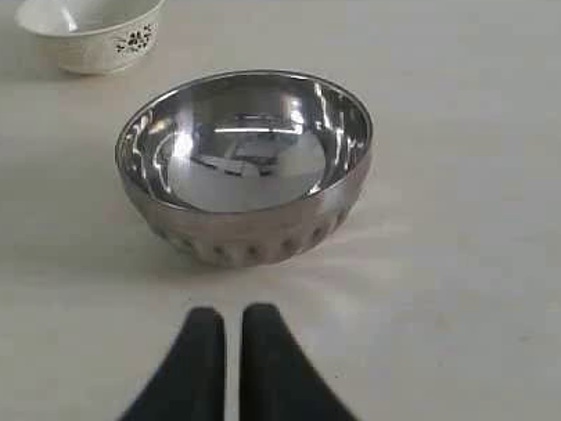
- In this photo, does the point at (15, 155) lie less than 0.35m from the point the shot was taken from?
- no
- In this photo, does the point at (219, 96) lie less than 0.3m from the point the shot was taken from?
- no
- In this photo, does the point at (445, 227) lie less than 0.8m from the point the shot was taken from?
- yes
